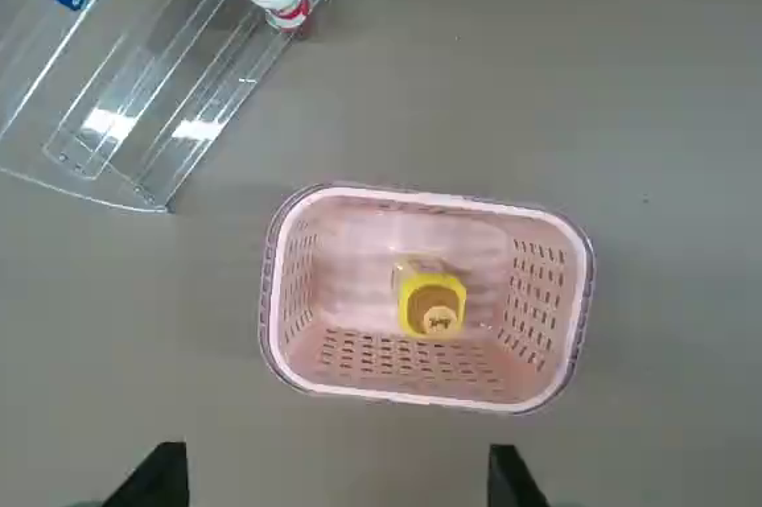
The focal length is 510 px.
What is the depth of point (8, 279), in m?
0.637
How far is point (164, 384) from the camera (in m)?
0.664
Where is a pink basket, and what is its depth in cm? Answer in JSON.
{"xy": [332, 338], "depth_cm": 60.6}
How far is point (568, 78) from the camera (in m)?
0.600
